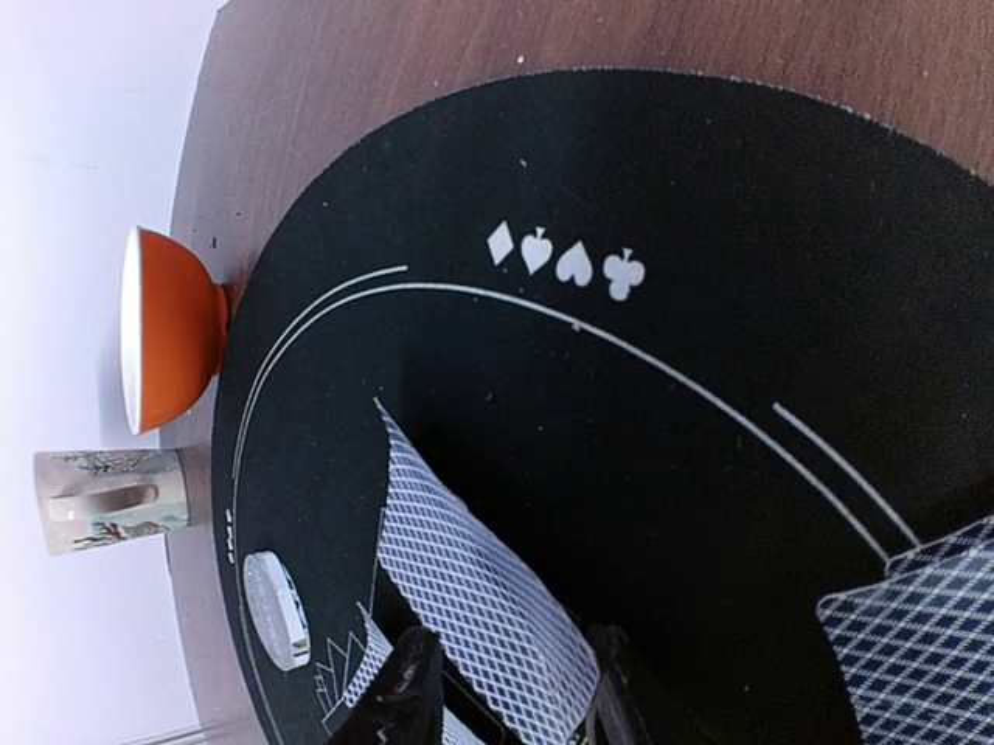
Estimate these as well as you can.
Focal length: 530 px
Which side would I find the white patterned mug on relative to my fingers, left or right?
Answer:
Left
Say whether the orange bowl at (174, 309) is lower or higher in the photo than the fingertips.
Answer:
Higher
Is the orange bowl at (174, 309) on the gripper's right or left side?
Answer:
Left
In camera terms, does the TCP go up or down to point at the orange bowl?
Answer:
Up
